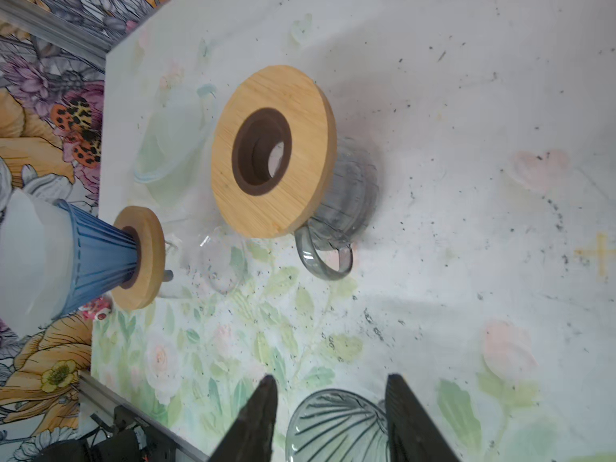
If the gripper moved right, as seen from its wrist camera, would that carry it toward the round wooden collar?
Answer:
No
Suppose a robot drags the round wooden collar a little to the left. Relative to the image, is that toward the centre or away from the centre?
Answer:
Away from the centre
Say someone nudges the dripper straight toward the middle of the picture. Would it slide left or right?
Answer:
Right
